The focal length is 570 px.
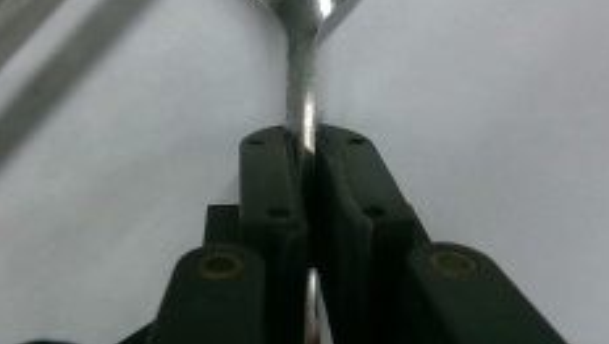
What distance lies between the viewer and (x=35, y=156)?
4.13 inches

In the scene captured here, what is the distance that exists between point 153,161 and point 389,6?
56 mm

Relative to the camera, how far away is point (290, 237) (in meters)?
0.073

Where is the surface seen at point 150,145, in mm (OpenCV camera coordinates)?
(-30, -5, 108)

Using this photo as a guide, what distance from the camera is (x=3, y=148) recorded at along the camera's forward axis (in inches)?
4.10

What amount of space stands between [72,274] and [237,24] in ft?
0.189

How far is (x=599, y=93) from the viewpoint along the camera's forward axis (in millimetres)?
120

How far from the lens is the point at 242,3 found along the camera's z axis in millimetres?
109

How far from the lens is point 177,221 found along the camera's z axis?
0.359 ft

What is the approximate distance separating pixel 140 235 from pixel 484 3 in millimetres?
82

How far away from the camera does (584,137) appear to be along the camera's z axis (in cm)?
12.0

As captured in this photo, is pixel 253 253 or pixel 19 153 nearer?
pixel 253 253

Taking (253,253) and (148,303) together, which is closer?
(253,253)

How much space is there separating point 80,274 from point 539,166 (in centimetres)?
9.3

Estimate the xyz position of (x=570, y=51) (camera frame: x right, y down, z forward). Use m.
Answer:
(0.054, -0.025, 0.119)

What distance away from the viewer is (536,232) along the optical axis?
119 millimetres

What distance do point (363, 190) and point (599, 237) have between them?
6.7 centimetres

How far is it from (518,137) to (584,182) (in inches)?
0.64

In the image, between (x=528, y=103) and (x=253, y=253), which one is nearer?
(x=253, y=253)

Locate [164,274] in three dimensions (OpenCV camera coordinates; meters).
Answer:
(-0.027, 0.020, 0.109)

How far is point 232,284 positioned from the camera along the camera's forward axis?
6.5 centimetres
